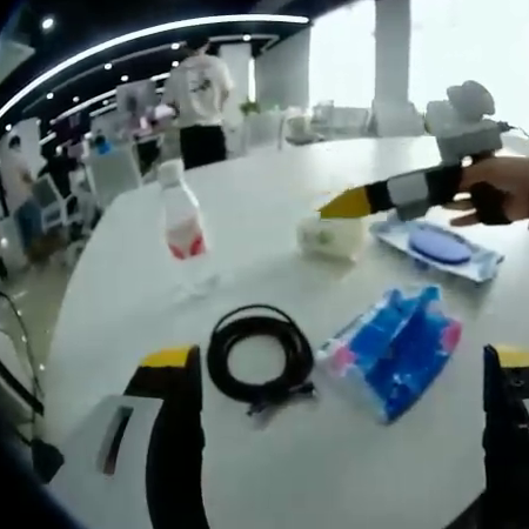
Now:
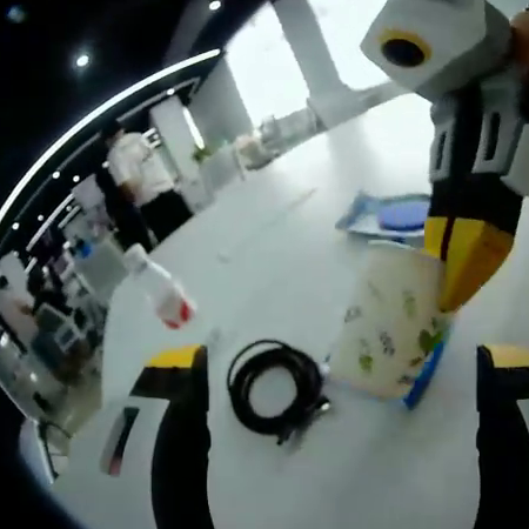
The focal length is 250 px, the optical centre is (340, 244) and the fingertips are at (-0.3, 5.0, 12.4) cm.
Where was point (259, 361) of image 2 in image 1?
[254, 325]
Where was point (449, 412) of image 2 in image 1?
[432, 426]
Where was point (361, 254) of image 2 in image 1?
[382, 262]
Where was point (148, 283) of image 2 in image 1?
[171, 202]
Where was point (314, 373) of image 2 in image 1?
[308, 357]
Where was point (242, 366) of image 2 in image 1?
[235, 323]
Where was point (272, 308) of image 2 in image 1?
[282, 278]
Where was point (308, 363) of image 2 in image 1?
[305, 347]
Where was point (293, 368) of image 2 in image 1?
[288, 345]
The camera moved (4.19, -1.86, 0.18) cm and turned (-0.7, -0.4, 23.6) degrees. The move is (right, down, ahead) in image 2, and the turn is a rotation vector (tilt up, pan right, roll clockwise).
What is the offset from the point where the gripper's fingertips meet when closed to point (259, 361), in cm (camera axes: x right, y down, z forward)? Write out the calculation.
Match in image 1: (254, 325)
Lens distortion: too large to triangulate
Depth by eye ≈ 24.7 cm
Right of the camera ≈ -9.1 cm
Down from the camera ≈ 13.1 cm
From the fingertips = (right, down, depth) - fingertips = (-9.1, 13.1, 24.7) - (-0.3, 5.0, 12.4) = (-8.8, 8.1, 12.3) cm
Between the fingers? no
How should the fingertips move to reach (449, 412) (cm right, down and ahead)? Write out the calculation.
Match in image 1: (432, 426)
Lens distortion: too large to triangulate
Depth by eye ≈ 15.3 cm
Right of the camera ≈ 8.8 cm
Down from the camera ≈ 13.5 cm
From the fingertips = (right, down, depth) - fingertips = (8.8, 13.5, 15.3) - (-0.3, 5.0, 12.4) = (9.1, 8.5, 2.9) cm
Between the fingers? no
